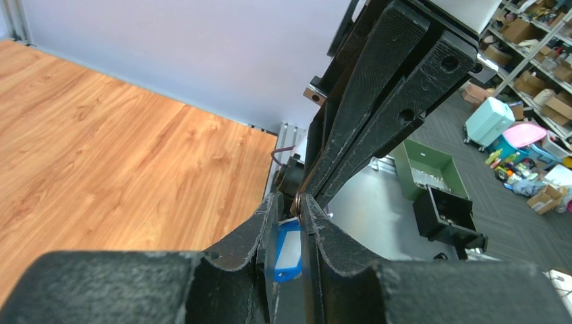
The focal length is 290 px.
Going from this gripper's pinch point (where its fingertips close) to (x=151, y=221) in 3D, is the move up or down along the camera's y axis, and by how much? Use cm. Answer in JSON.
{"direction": "down", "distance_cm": 8.3}

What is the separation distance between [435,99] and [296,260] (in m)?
0.114

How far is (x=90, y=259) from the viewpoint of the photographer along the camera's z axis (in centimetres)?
3.3

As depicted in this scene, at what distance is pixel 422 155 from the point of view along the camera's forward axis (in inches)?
37.08

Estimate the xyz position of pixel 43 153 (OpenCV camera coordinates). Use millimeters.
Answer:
(-455, -21, 530)

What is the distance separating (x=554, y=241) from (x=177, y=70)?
10.812 feet

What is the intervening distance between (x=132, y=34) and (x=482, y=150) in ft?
12.261

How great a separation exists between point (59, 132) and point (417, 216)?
2.748 ft

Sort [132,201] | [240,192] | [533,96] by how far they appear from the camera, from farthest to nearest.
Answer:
[533,96]
[240,192]
[132,201]

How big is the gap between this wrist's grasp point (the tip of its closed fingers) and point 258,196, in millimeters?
495

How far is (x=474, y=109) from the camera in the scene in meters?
4.332

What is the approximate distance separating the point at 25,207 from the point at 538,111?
16.271ft

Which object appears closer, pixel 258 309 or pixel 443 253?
pixel 258 309

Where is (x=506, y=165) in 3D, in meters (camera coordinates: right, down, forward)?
(2.354, 0.009, 3.159)

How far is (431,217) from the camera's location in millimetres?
706

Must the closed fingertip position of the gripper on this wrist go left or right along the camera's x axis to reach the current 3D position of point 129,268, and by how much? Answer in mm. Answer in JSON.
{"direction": "left", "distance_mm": 17}

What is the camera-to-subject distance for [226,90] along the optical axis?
0.806 meters

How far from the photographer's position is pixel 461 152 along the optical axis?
124.61 inches

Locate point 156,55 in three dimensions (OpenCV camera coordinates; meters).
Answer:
(-0.355, -0.289, 0.762)

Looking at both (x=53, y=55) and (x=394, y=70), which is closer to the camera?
(x=394, y=70)

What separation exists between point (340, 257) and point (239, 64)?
2.472 ft

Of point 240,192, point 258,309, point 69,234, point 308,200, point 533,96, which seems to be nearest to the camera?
point 258,309

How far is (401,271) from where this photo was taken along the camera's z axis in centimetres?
3.2

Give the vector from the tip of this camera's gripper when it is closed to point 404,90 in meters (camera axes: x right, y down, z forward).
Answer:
(0.060, -0.056, 0.001)

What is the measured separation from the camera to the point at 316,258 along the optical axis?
7.8 centimetres

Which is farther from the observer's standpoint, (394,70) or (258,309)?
(394,70)

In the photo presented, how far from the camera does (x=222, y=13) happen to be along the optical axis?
0.680 metres
